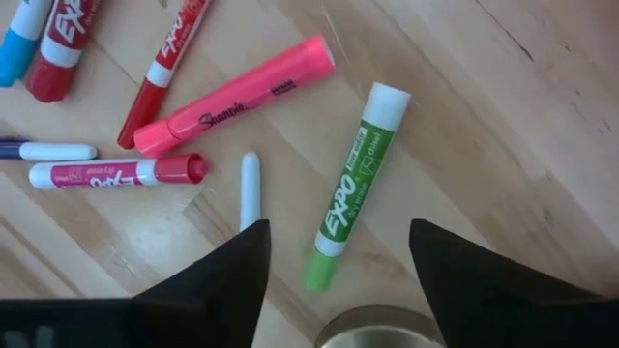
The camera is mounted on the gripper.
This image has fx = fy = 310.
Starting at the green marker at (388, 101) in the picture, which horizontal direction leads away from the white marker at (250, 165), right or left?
right
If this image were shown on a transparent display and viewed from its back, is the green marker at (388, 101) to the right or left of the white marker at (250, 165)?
left
